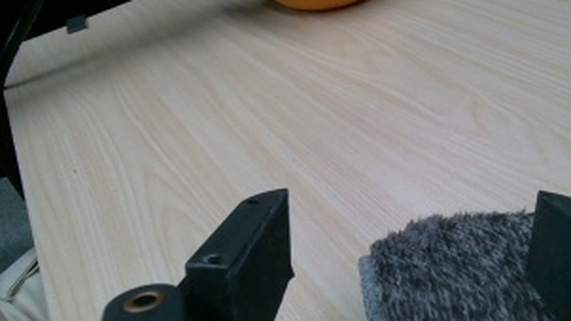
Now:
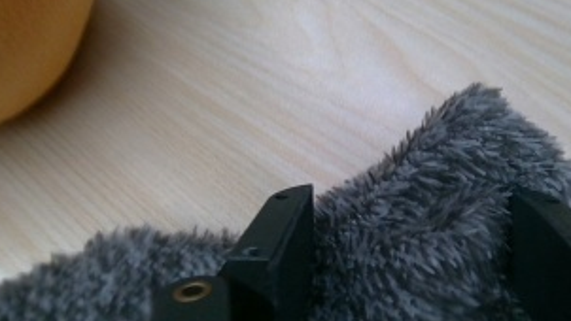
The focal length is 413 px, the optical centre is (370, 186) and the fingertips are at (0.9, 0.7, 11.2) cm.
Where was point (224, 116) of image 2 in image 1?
[466, 183]
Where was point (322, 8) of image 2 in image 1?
[527, 127]
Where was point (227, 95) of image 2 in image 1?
[467, 171]
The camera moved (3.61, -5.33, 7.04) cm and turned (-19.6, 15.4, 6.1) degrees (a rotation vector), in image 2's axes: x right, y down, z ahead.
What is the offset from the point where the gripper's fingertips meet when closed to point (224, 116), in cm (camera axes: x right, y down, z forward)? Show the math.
Same point in image 1: (466, 183)
Lens distortion: small
With the camera's turn undone = (466, 183) rotated by (19.6, -15.4, -6.1) degrees = (346, 32)
Parallax in x = 346 - 224 = 122 px
Pixels from centre = 346 - 370 = -24 px
Depth = (focal length * move right - pixels from centre * move ahead) / parallax = (413 * 3.61 - (-24) * 7.04) / 122 = (1490.93 - (-168.96)) / 122 = 1659.89 / 122 = 13.6 cm
Right of the camera = (x - centre x) * depth / focal length = (224 - 370) * 13.6 / 413 = -4.8 cm
Down from the camera = (y - centre y) * depth / focal length = (116 - 186) * 13.6 / 413 = -2.3 cm
From the fingertips = (right, down, depth) - fingertips = (-4.8, -2.3, 13.6) - (0.9, 0.7, 11.2) = (-5.7, -3.0, 2.4) cm
Between the fingers? no
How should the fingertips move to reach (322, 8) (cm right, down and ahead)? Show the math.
Same point in image 1: (527, 127)
Lens distortion: small
With the camera's turn undone = (527, 127) rotated by (19.6, -15.4, -6.1) degrees = (404, -34)
Parallax in x = 404 - 322 = 82 px
Pixels from centre = 404 - 370 = 34 px
Depth = (focal length * move right - pixels from centre * move ahead) / parallax = (413 * 3.61 - 34 * 7.04) / 82 = (1490.93 - 239.36) / 82 = 1251.57 / 82 = 15.3 cm
Right of the camera = (x - centre x) * depth / focal length = (322 - 370) * 15.3 / 413 = -1.8 cm
Down from the camera = (y - centre y) * depth / focal length = (8 - 186) * 15.3 / 413 = -6.6 cm
From the fingertips = (right, down, depth) - fingertips = (-1.8, -6.6, 15.3) - (0.9, 0.7, 11.2) = (-2.7, -7.3, 4.1) cm
Between the fingers? no
